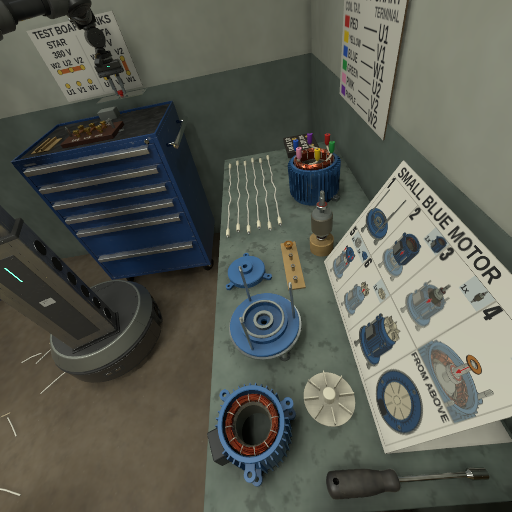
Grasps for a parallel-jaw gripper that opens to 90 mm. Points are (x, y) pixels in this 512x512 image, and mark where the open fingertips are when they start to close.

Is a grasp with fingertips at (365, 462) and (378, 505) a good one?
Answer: Yes

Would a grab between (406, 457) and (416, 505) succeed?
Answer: No

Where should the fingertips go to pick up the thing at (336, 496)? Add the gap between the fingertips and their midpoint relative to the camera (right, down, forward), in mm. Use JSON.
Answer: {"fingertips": [[385, 458], [389, 506]], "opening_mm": 56, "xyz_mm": [197, 338, 404]}

